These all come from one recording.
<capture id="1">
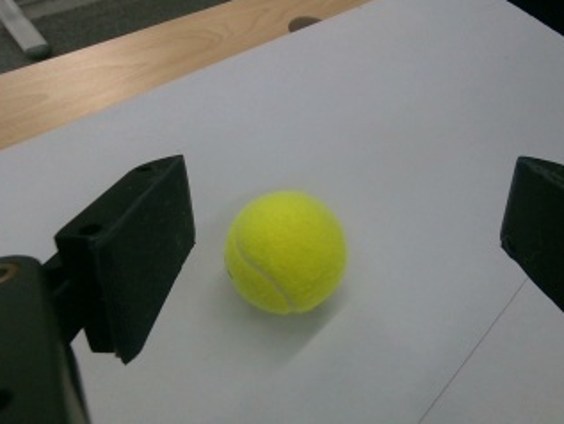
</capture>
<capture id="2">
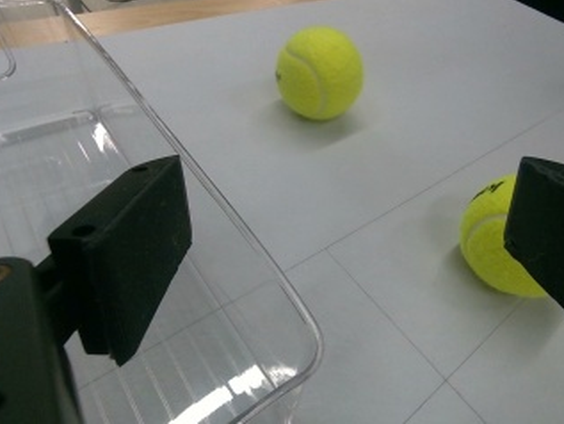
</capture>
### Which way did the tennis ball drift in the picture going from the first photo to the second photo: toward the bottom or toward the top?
toward the top

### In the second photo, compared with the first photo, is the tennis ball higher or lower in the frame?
higher

